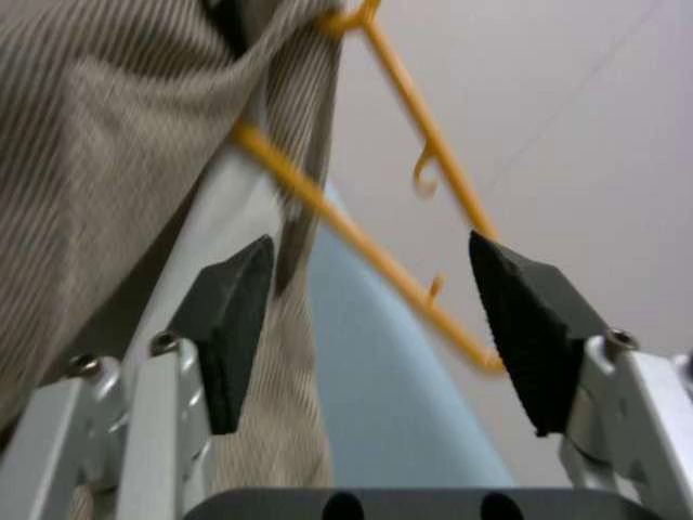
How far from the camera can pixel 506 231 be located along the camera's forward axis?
628 millimetres

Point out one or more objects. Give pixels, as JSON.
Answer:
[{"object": "cloth", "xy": [108, 152]}]
